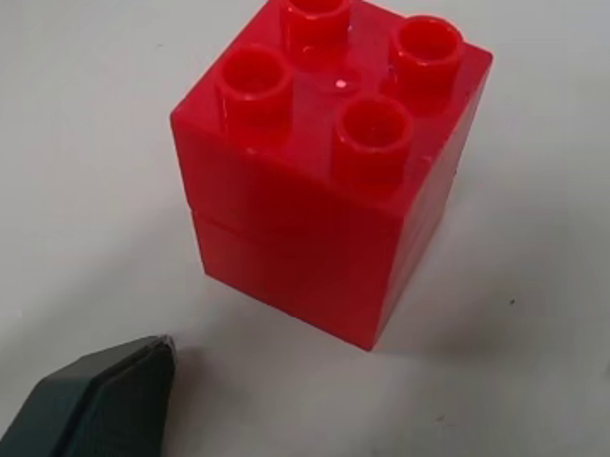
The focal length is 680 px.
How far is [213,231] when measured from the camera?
0.096m

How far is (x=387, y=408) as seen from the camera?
0.104 metres

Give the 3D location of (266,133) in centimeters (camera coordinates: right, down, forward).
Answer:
(-0.4, -1.1, 8.1)

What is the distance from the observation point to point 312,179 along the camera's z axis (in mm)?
81

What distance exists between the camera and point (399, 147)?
0.079 m

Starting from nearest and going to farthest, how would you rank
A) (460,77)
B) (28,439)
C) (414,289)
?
(28,439)
(460,77)
(414,289)

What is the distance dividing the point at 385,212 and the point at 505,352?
42mm

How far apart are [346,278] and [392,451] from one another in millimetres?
29

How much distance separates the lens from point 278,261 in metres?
0.096

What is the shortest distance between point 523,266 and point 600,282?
0.045 ft

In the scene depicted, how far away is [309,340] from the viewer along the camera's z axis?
0.360ft

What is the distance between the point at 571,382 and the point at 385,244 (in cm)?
4.5

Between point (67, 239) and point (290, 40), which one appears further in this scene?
point (67, 239)

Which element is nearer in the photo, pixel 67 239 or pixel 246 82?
pixel 246 82

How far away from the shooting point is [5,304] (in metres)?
0.112

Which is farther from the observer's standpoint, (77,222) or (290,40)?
(77,222)

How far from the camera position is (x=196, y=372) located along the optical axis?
0.107 metres

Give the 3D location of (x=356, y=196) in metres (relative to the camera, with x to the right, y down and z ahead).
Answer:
(0.006, -0.004, 0.082)

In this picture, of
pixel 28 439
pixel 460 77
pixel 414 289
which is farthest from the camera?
pixel 414 289

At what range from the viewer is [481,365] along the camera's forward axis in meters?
0.108

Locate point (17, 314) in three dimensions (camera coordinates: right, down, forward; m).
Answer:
(-0.047, 0.014, 0.111)

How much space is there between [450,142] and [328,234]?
20 mm
